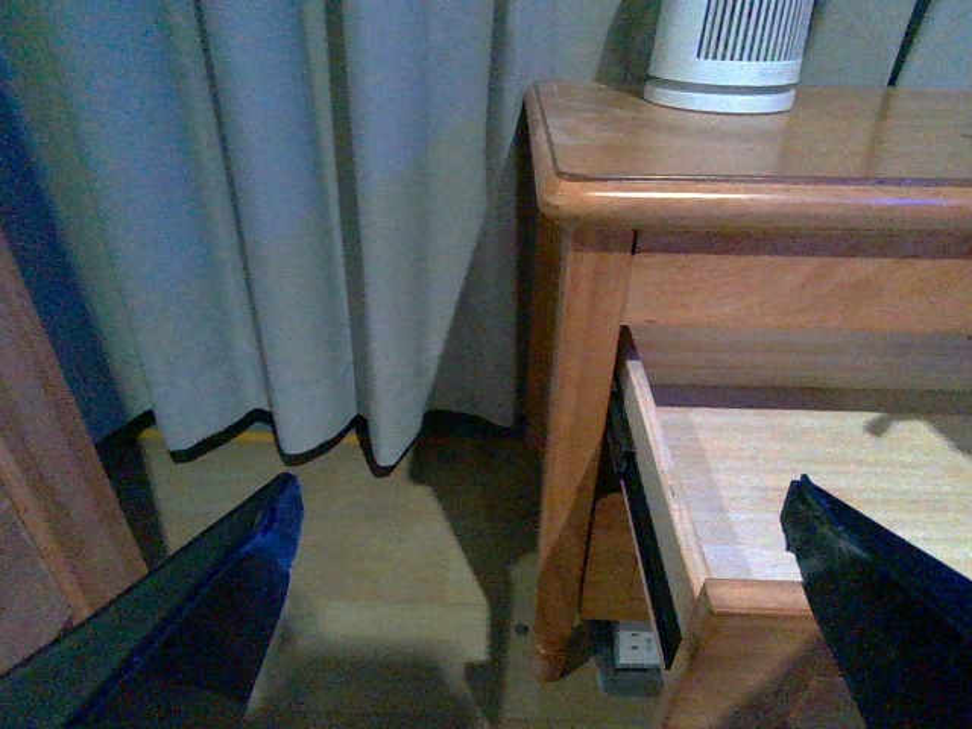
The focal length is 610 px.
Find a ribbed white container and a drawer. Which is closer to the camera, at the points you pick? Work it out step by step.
Ribbed white container: at (726, 56), depth ≈ 47.9 cm
Drawer: at (710, 456), depth ≈ 36.7 cm
Compare the depths: 36.7 < 47.9
Closer to the camera: drawer
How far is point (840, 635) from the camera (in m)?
0.087
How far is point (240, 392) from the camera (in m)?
0.854
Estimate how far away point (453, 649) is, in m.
0.640
